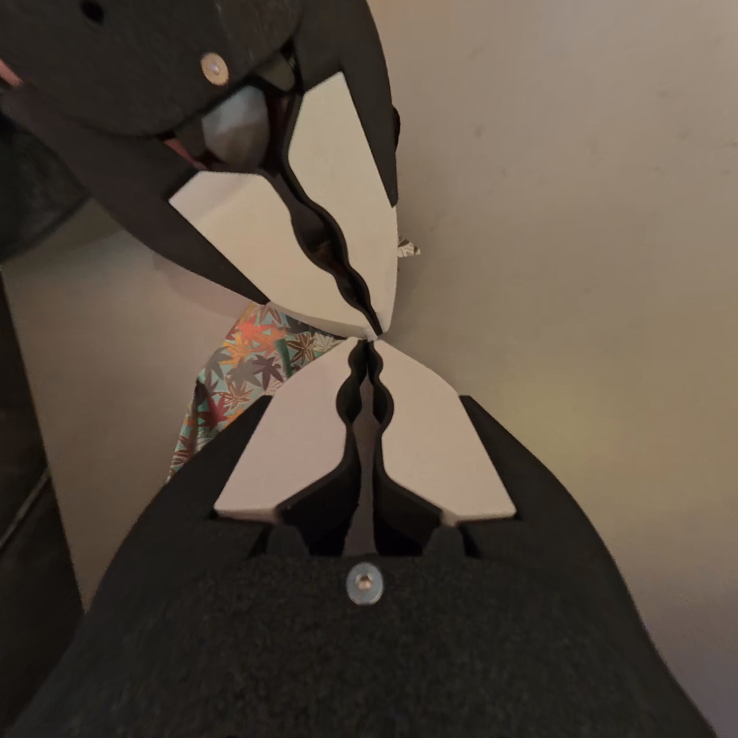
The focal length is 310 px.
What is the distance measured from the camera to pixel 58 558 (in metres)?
0.172

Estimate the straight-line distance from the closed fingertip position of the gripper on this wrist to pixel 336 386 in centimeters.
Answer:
4.9

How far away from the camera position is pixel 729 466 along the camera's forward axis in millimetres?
135

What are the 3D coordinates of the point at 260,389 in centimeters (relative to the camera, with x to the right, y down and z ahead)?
(-5.5, 1.1, 15.8)

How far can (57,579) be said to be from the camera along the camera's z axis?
17.1 cm

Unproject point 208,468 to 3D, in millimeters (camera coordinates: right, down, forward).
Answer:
(-37, 23, 71)

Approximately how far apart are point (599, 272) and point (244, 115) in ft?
0.534

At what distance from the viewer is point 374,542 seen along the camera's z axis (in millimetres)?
145

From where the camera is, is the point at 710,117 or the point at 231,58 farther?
the point at 710,117

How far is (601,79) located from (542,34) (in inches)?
1.58

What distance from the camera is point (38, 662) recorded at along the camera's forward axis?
0.531 feet

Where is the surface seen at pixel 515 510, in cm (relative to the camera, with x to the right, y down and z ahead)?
(3.0, 2.9, 6.4)

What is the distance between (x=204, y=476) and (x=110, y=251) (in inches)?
6.93

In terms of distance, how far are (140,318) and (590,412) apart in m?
0.233

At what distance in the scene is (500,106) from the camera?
16.3 centimetres

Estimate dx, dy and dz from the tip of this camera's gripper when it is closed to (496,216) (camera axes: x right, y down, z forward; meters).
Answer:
(0.065, -0.066, 0.014)

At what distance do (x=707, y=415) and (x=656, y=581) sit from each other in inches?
2.99

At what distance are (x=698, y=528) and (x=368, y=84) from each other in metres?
0.213

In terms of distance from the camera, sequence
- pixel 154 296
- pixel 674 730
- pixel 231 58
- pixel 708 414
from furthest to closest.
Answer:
pixel 154 296 > pixel 708 414 > pixel 231 58 > pixel 674 730

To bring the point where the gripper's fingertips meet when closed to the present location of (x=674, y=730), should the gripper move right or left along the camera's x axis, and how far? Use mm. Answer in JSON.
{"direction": "right", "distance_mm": 40}

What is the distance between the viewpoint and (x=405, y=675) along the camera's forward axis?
0.041m

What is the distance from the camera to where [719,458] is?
0.445 feet

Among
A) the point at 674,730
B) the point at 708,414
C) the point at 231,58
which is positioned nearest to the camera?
the point at 674,730

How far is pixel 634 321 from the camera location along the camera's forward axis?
0.145 m

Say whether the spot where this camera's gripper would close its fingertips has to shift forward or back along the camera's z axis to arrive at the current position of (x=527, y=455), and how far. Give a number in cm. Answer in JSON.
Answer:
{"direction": "back", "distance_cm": 6.7}

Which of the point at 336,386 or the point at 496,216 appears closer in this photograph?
the point at 336,386

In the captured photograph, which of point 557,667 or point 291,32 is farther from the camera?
point 291,32
